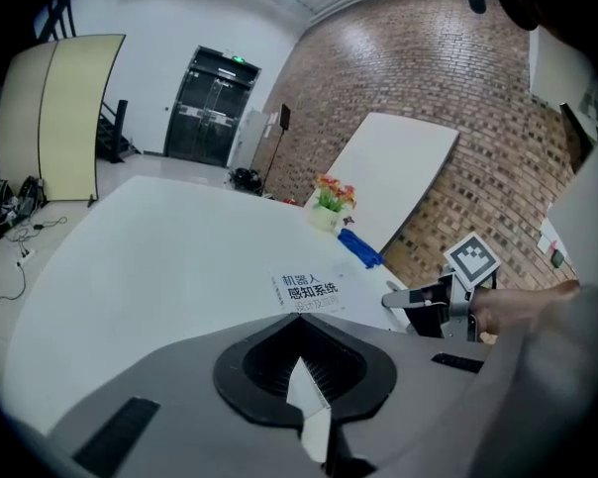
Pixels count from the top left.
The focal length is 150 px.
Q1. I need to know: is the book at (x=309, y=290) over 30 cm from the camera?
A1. No

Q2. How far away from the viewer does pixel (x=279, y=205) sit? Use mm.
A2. 586 mm

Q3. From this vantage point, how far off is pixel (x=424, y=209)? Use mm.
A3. 928 mm

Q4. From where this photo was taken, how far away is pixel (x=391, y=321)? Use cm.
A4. 26.0 cm

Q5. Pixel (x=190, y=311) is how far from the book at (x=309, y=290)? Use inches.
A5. 7.1 in

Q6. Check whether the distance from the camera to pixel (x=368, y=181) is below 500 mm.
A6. No

